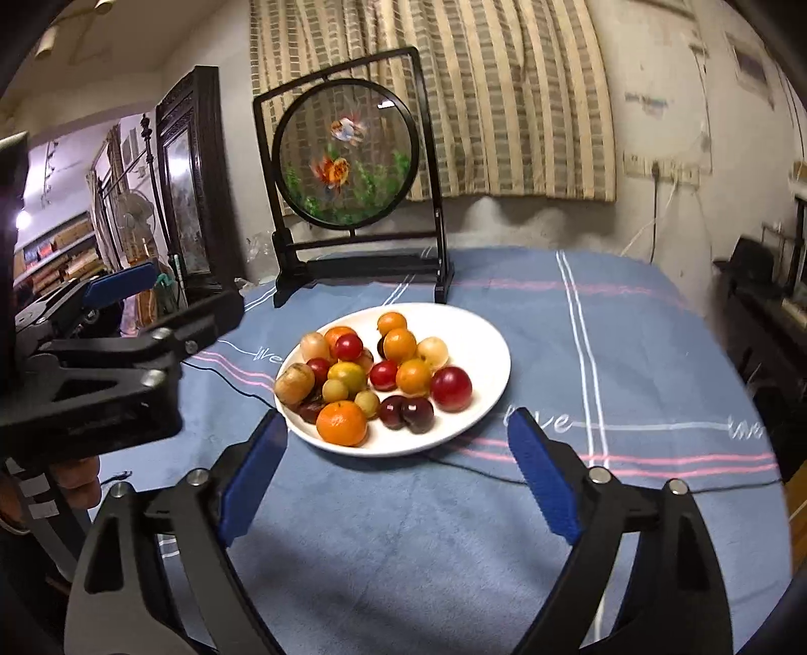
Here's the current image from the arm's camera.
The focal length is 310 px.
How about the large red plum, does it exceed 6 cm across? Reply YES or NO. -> NO
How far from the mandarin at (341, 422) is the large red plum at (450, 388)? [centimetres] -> 10.0 cm
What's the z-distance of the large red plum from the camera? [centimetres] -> 27.3 cm
